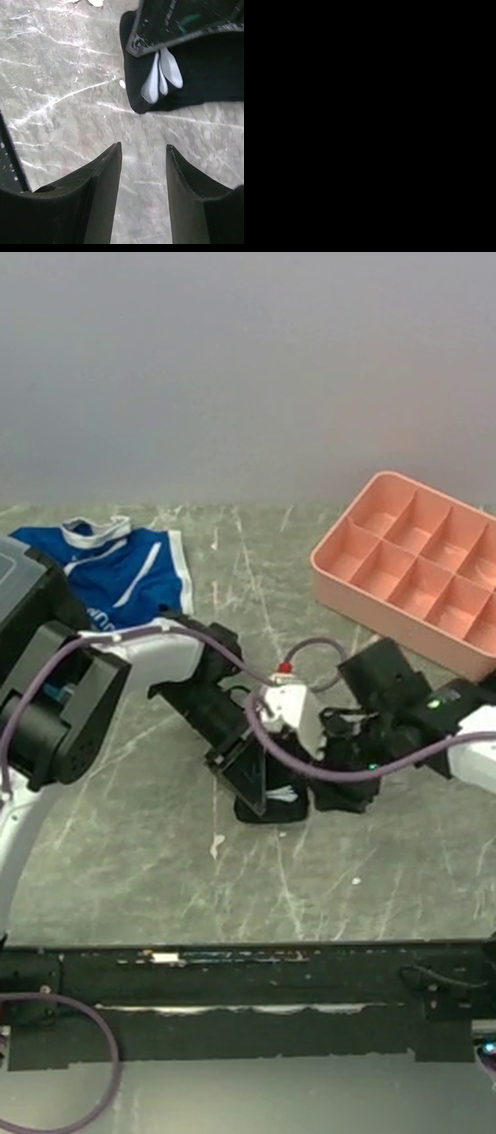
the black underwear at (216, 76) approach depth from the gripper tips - 2.6 inches
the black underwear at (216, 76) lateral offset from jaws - Right by 2.4 inches
